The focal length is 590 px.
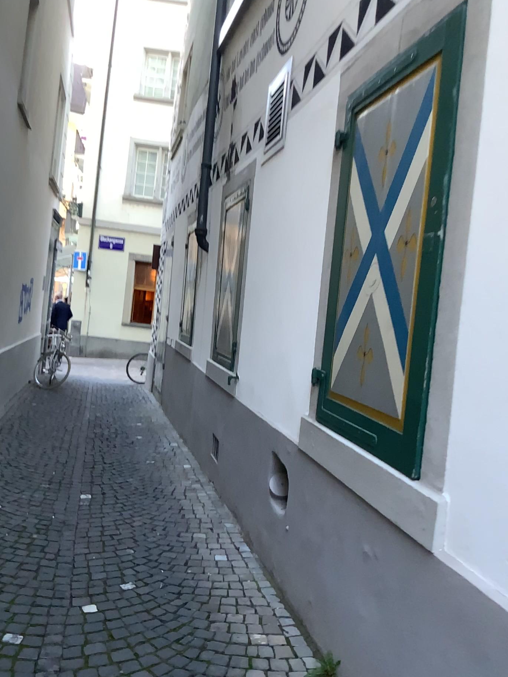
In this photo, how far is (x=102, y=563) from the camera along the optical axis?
3251 millimetres

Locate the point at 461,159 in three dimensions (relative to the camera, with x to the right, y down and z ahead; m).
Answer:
(0.63, -0.55, 1.79)

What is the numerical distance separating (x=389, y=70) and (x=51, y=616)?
272 centimetres

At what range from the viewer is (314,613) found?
2622 mm

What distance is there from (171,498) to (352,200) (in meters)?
2.78

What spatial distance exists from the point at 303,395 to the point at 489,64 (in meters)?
1.83

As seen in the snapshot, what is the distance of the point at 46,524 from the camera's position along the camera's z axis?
12.2 ft

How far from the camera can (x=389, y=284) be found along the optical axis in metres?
2.21

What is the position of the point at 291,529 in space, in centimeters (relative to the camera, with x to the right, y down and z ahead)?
(19, 96, 301)

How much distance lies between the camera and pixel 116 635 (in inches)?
100

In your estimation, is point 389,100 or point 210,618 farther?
point 210,618

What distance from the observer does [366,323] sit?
237 cm

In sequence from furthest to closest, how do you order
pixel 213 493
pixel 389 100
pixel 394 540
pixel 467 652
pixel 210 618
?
pixel 213 493 > pixel 210 618 > pixel 389 100 > pixel 394 540 > pixel 467 652

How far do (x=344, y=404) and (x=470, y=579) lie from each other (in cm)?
100

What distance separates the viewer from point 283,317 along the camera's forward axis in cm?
348

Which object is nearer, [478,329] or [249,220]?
[478,329]

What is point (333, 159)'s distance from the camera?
8.98 feet

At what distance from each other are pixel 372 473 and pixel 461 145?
3.84 feet

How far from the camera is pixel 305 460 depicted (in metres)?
2.89

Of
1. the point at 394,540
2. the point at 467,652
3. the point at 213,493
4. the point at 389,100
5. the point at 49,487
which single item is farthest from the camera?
the point at 213,493

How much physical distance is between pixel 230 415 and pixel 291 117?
217cm

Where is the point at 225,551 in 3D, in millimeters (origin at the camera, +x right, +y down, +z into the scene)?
(-171, 1258, 3518)

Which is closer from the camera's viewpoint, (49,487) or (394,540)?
(394,540)
